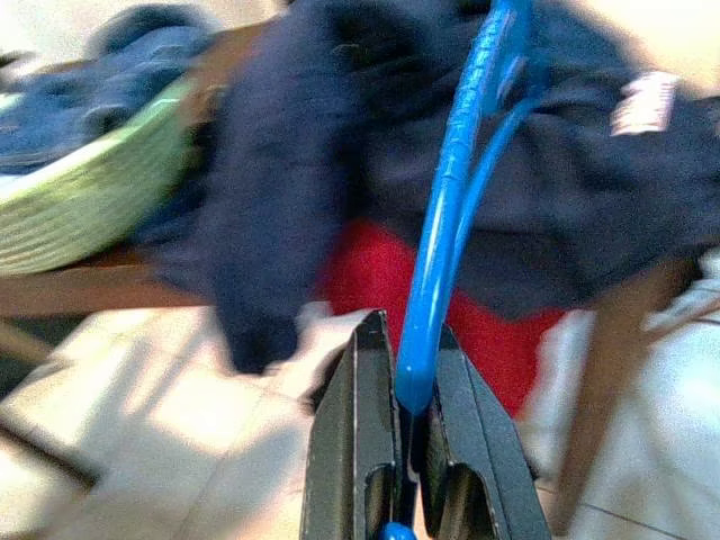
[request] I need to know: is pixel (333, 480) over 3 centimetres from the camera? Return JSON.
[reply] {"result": true}
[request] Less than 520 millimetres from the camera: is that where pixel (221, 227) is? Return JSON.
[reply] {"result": true}
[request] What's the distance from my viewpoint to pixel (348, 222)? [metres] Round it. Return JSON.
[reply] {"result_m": 0.31}
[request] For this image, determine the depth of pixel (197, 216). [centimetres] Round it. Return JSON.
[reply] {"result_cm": 37}
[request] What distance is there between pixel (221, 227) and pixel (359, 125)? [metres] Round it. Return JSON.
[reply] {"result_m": 0.12}
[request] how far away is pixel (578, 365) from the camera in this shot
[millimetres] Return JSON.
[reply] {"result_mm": 422}
